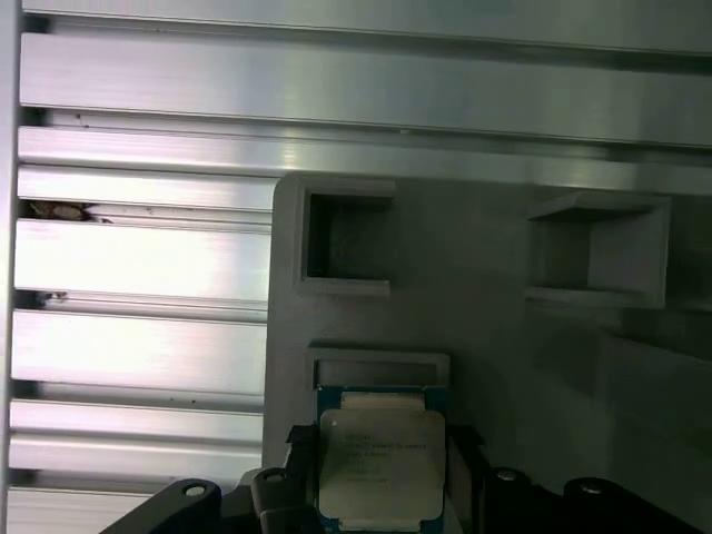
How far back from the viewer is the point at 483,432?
18.7 centimetres

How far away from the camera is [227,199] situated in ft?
0.62

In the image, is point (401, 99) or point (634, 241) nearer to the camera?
point (634, 241)

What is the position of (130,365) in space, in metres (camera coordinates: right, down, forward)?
(-0.099, 0.041, 0.192)

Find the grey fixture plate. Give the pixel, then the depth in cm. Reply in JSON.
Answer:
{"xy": [501, 367], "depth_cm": 18.6}

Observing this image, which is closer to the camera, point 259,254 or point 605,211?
point 605,211

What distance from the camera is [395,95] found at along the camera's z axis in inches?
7.40

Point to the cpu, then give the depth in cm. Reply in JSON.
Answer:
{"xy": [381, 467], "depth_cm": 14.4}

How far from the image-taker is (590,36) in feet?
0.61

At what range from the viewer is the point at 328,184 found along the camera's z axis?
147 millimetres

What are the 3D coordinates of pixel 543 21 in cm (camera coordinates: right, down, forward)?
(8.1, -10.8, 18.7)

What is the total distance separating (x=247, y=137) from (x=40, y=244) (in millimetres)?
102

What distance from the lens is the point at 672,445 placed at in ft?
0.62

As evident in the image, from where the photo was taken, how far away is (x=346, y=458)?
14.4cm

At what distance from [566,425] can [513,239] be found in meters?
0.08

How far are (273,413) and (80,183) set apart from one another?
13.0 cm

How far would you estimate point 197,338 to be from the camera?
0.628ft

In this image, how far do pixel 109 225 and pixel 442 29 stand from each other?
0.17 m
